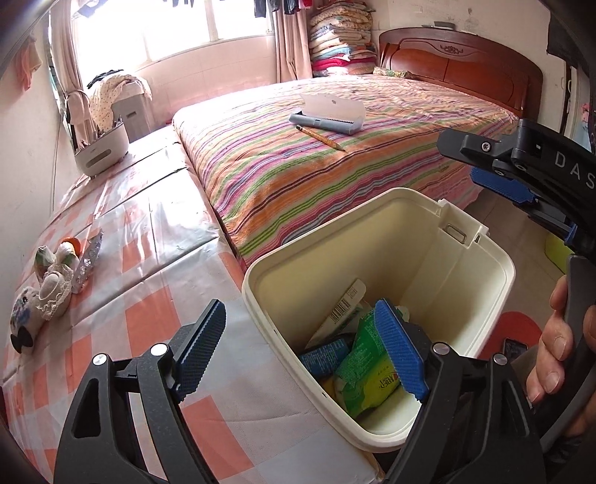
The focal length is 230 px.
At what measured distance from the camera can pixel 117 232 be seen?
261mm

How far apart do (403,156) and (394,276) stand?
23.2cm

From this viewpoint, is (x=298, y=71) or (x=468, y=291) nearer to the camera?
(x=468, y=291)

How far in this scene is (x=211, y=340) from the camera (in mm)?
93

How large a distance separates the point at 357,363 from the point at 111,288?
0.927 ft

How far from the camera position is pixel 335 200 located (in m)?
0.327

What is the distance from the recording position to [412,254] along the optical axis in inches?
10.55

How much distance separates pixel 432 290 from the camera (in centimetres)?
25.6

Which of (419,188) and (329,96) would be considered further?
(419,188)

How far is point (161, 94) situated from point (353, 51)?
2.065 metres

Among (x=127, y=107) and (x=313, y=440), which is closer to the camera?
(x=313, y=440)

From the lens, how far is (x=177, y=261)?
205 mm

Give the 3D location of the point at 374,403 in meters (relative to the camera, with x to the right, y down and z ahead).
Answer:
(0.090, 0.189, 0.215)

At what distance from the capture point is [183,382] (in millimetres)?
63

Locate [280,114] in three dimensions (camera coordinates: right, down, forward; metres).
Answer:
(-0.047, -0.329, 0.514)

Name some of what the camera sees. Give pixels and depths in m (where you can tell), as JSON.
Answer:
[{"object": "blue packet", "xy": [324, 354], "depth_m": 0.251}, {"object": "pencil", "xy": [320, 138], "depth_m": 0.362}, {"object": "white carton", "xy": [341, 307], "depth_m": 0.285}, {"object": "striped bed", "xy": [335, 164], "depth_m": 0.314}, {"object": "red mat", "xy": [518, 328]}, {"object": "open grey case", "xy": [328, 115], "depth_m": 0.406}]

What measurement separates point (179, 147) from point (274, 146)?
30.7 centimetres

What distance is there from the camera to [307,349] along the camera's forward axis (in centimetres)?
27.5
